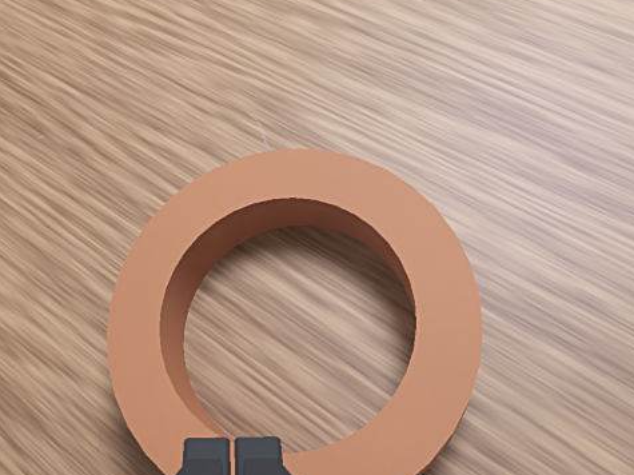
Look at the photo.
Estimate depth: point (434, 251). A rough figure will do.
8 in
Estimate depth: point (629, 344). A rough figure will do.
8 in
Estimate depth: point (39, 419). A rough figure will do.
9 in
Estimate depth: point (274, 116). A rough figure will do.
10 in
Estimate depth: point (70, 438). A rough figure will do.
9 in
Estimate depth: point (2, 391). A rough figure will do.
9 in
